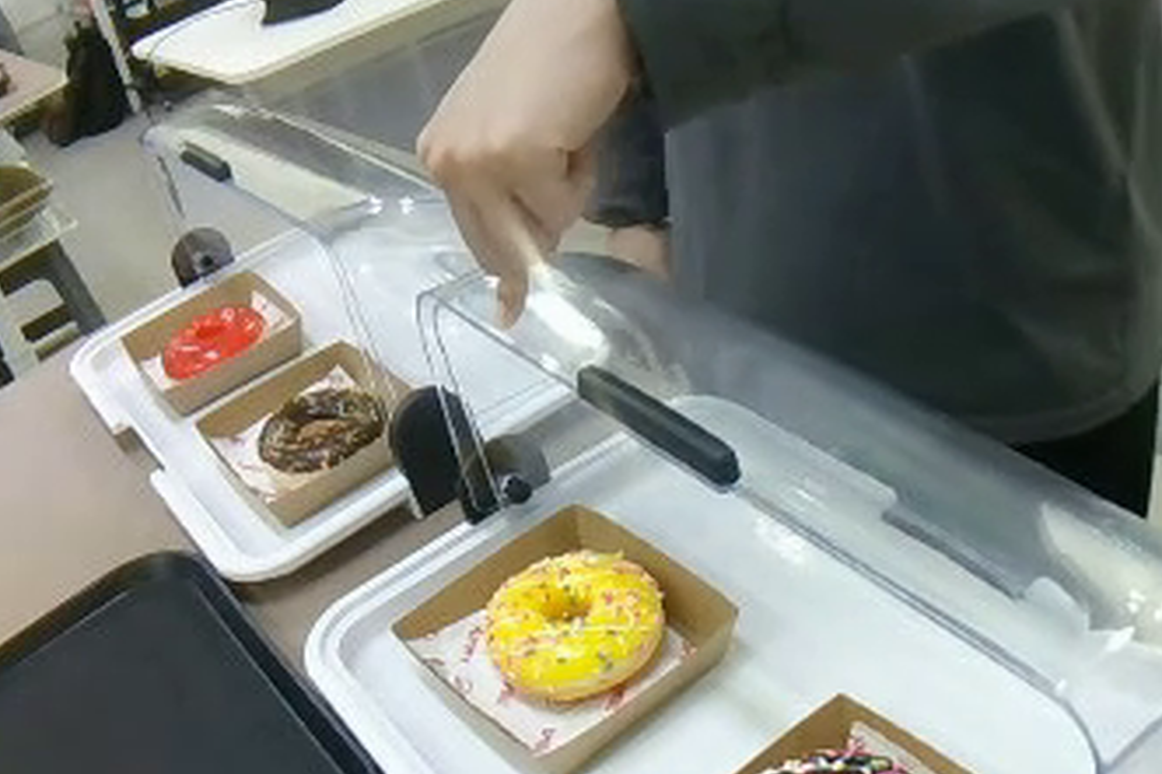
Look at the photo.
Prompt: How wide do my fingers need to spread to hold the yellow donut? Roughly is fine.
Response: 9 cm.

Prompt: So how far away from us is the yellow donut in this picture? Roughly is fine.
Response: 62 cm.

